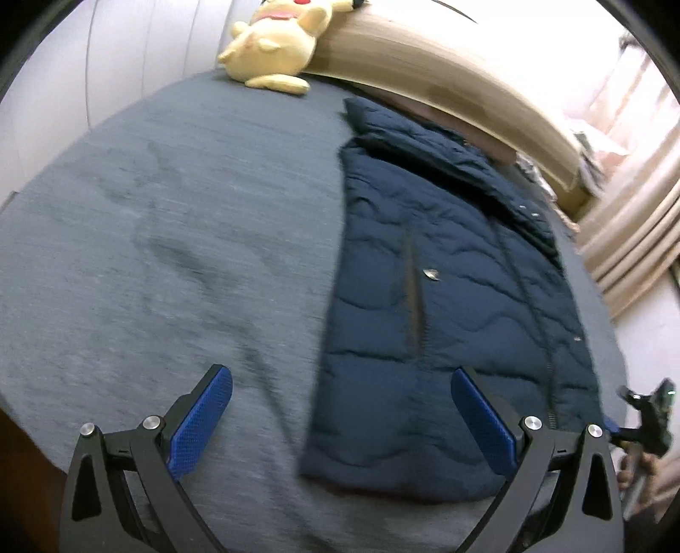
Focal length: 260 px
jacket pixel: column 446, row 298
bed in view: yes
